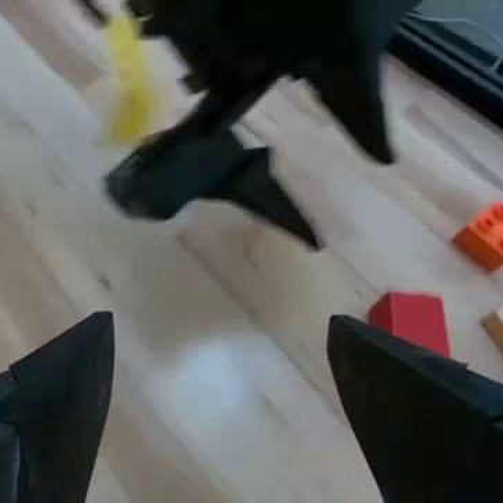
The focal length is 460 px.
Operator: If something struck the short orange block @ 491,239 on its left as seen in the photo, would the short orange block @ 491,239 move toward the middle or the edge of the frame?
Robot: The edge
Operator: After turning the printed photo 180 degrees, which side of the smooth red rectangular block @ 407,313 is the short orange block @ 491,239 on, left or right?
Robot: Left
